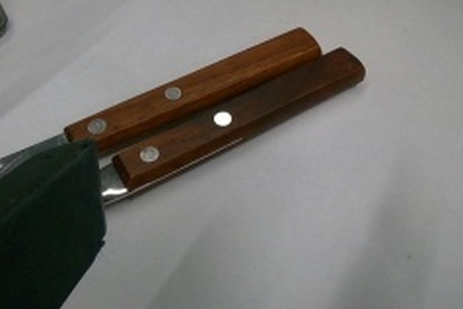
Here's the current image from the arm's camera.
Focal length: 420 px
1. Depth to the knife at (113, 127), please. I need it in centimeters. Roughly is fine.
Roughly 14 cm.
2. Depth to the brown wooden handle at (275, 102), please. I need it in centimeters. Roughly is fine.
Roughly 15 cm.
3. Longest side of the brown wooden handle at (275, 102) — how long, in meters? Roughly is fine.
Roughly 0.10 m.
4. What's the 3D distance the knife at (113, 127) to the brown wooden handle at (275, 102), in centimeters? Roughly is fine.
Roughly 5 cm.
